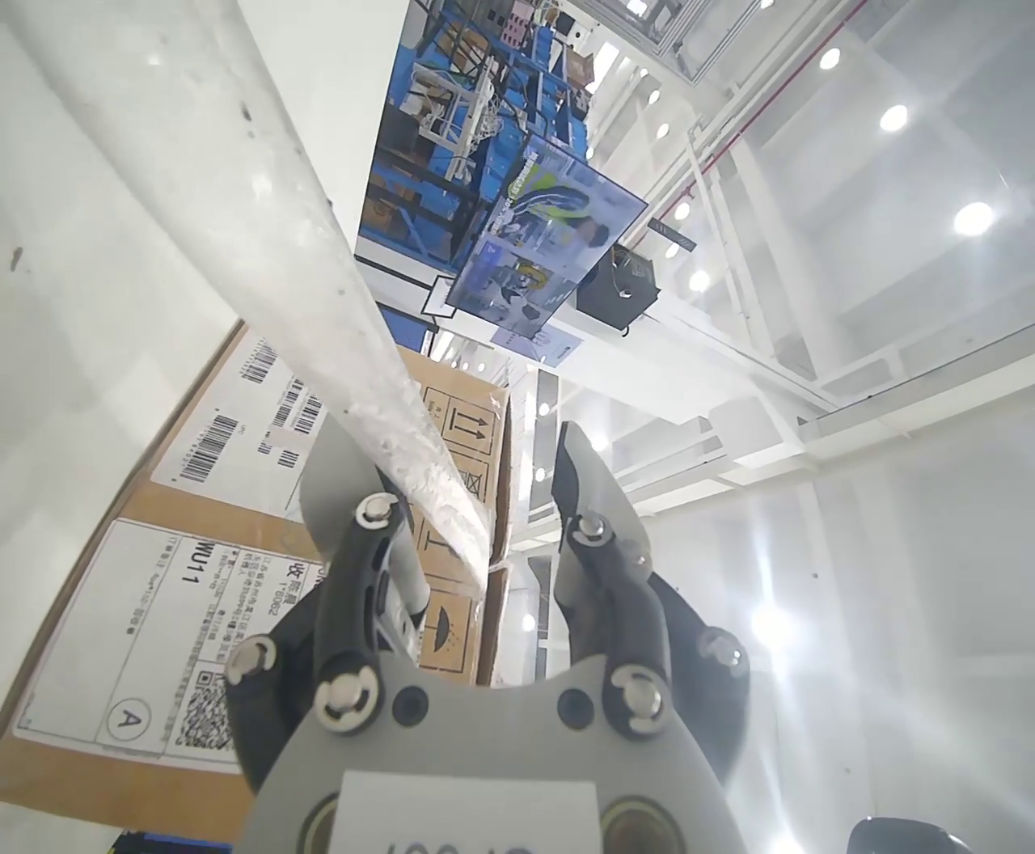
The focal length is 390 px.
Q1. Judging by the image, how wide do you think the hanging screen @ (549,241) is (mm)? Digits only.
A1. 773

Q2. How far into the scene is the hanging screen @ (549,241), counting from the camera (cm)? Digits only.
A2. 251.8

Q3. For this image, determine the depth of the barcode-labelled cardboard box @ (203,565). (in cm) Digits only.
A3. 15.5

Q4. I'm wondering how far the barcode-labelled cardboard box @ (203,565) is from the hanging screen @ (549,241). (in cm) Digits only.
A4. 274.8

